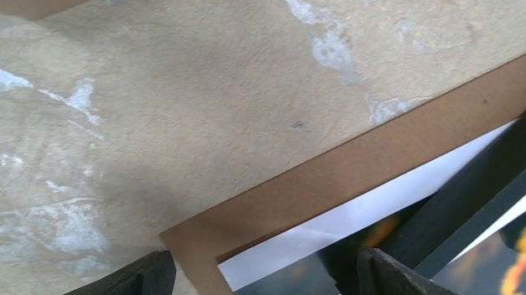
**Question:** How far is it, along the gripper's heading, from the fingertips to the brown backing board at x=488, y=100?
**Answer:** 59 mm

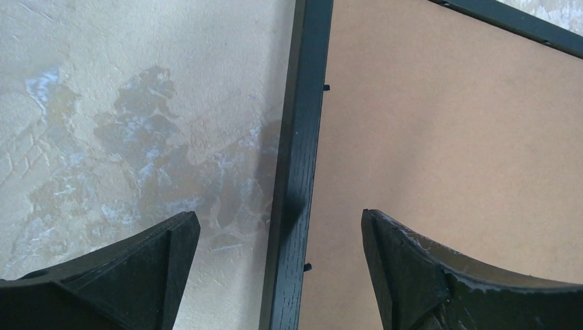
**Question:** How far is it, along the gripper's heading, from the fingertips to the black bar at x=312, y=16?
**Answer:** 119 mm

